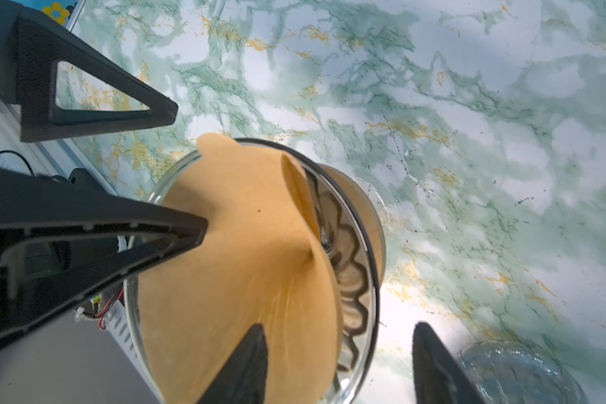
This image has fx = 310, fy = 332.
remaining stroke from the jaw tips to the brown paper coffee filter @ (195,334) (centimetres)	3.4
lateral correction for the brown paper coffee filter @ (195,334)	left
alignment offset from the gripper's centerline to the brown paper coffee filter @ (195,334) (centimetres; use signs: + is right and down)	[-6.5, 4.4]
